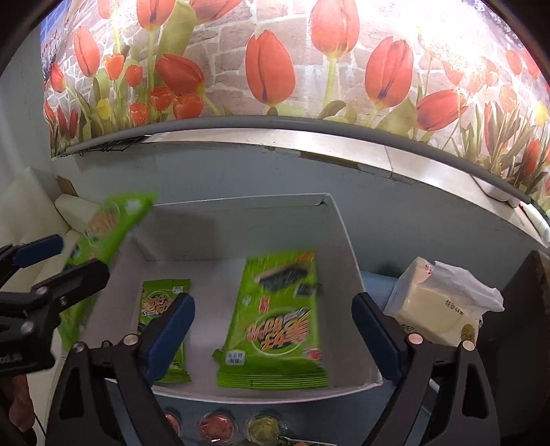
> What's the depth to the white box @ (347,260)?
192mm
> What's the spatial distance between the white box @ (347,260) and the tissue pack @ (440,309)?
133mm
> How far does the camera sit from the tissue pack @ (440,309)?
171mm
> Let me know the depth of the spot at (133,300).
259mm
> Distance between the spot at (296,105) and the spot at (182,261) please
280mm
